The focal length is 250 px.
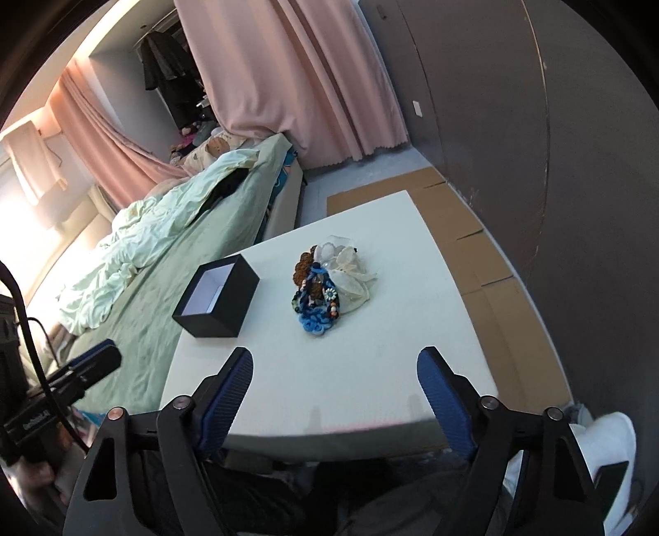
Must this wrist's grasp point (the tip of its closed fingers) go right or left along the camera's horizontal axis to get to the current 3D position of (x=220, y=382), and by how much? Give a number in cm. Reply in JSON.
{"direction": "left", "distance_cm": 4.3}

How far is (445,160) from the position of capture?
105.9 centimetres

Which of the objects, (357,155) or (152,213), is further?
(357,155)

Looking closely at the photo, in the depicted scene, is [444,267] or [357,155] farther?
[357,155]

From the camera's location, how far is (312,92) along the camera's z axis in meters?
1.284

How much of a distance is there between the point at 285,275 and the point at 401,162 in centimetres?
144.0

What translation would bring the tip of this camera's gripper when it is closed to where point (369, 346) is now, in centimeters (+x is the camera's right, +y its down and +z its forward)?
(3.6, 2.8, 12.3)

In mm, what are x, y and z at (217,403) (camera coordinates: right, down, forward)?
(-40, 41, 74)

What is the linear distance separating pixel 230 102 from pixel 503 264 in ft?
5.763

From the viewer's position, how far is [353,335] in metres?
0.270

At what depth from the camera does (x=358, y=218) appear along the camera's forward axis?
415mm

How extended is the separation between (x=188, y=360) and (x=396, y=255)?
1.148 ft

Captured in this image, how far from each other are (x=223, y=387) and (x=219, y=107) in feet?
5.940

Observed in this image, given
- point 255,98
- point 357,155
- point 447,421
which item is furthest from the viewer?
point 357,155

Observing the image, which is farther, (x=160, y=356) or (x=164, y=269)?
(x=164, y=269)

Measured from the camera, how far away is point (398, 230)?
1.156 feet

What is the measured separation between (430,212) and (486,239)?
0.998 feet

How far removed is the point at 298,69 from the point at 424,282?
63.61 inches

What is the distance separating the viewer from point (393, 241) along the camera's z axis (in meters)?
0.342

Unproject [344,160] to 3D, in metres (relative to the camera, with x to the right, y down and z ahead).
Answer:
(0.094, -0.972, 1.838)

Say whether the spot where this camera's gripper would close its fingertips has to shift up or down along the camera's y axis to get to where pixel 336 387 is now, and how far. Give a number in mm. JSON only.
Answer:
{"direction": "down", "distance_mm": 64}

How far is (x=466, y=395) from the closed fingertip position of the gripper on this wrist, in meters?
0.071

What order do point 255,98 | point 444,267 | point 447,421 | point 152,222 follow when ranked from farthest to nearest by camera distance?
point 255,98 > point 152,222 > point 444,267 > point 447,421

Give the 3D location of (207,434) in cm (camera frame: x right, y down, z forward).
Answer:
(-3.9, 4.7, 6.2)

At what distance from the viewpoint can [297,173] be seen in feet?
5.139

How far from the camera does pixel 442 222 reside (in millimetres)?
976

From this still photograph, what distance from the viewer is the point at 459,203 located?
1013 millimetres
